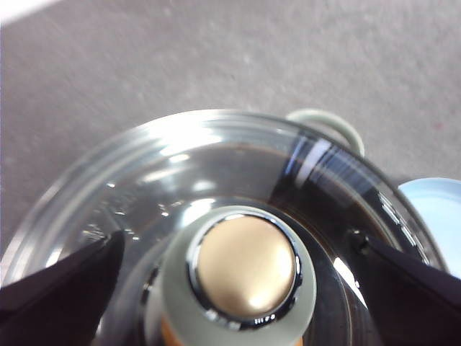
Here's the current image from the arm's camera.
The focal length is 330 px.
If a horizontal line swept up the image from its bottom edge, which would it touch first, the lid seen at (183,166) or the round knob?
the round knob
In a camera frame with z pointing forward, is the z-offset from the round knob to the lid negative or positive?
positive
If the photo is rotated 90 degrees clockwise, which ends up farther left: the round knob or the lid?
the round knob
